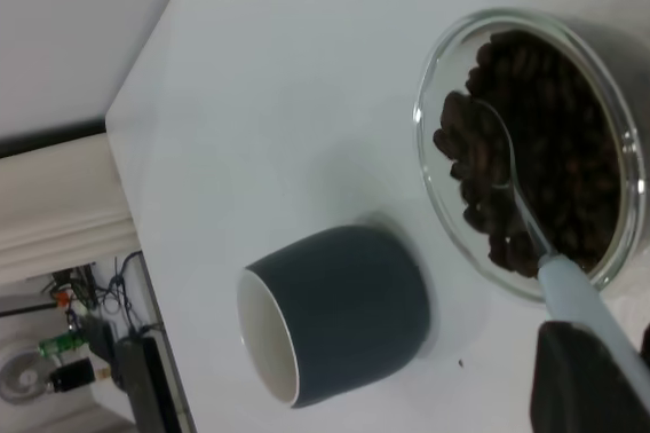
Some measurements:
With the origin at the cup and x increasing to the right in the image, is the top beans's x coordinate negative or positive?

Positive

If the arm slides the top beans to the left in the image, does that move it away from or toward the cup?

Toward

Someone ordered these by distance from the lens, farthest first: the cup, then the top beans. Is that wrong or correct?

Correct

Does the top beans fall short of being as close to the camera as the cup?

No

